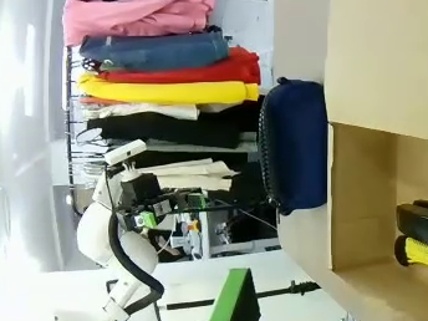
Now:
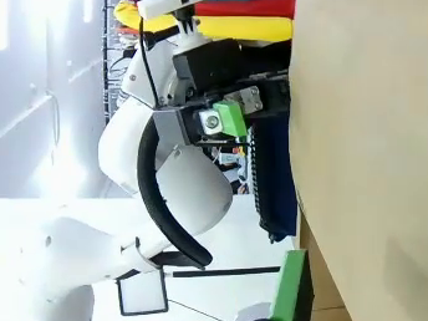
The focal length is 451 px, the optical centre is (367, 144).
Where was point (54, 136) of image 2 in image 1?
[5, 228]
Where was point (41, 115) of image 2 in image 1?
out of view
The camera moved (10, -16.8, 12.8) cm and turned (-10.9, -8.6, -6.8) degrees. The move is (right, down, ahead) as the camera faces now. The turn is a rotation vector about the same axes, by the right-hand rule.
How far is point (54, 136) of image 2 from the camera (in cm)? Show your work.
In image 1: (5, 228)
Lens distortion: too large to triangulate
Depth by eye: about 349.0 cm
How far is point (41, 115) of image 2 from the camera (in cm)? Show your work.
In image 1: out of view, so can't triangulate
Depth by eye: about 318.0 cm
